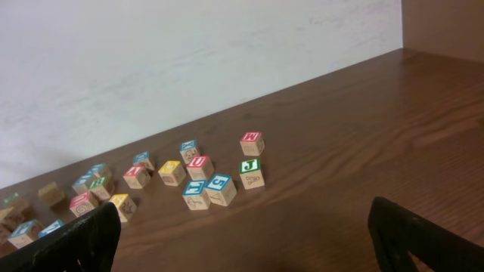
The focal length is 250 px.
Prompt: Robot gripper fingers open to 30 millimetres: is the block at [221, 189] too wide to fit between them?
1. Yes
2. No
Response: 1.

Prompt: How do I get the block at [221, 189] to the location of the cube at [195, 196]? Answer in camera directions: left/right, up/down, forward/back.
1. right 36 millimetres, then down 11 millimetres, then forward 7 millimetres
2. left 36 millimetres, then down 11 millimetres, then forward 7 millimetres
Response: 2.

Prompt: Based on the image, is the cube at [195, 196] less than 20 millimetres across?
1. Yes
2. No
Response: 2.

